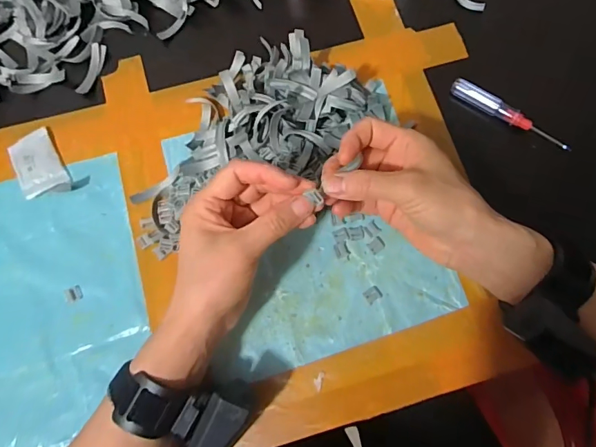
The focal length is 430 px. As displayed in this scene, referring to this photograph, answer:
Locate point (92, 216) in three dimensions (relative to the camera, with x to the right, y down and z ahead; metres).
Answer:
(-0.183, -0.006, 0.410)

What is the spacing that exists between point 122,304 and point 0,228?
0.451ft

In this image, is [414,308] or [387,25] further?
[387,25]

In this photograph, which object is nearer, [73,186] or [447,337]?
[447,337]

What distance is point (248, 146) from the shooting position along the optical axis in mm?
400

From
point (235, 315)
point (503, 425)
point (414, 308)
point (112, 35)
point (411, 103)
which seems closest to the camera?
point (235, 315)

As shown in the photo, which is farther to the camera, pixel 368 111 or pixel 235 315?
pixel 368 111

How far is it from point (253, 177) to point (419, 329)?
0.19 metres

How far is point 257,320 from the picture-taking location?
368 millimetres

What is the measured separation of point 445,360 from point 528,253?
0.12 m

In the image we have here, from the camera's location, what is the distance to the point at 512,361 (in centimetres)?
32.6

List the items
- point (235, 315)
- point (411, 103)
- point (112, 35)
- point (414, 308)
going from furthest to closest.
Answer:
point (112, 35), point (411, 103), point (414, 308), point (235, 315)

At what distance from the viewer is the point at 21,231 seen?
413 mm

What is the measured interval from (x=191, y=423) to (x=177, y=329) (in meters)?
0.07

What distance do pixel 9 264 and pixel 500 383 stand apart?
2.556 ft

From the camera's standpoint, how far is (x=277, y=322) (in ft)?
1.20

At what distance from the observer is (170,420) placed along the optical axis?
310mm

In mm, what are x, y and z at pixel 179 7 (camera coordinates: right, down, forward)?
(-120, -224, 457)

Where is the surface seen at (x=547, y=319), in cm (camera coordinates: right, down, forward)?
(15.5, 6.0, 25.3)

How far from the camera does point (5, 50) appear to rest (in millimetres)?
474

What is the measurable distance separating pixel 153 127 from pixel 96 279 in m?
0.15

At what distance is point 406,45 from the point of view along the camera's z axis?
0.42m

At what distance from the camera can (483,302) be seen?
1.129 ft
